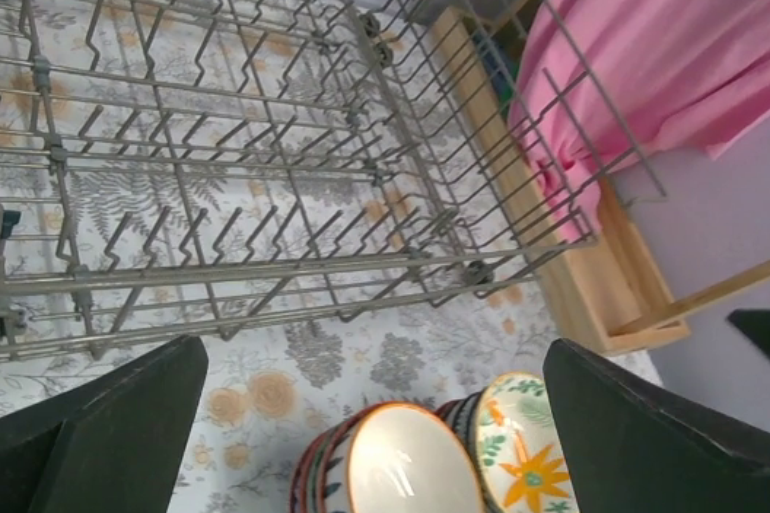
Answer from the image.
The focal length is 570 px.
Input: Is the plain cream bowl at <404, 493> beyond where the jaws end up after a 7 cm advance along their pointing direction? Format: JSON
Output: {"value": false}
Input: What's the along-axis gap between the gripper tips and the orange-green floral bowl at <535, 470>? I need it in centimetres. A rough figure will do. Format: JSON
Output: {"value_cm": 9}
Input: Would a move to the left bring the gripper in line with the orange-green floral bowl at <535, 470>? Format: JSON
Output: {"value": false}
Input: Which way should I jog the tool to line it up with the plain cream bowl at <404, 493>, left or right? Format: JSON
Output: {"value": "right"}
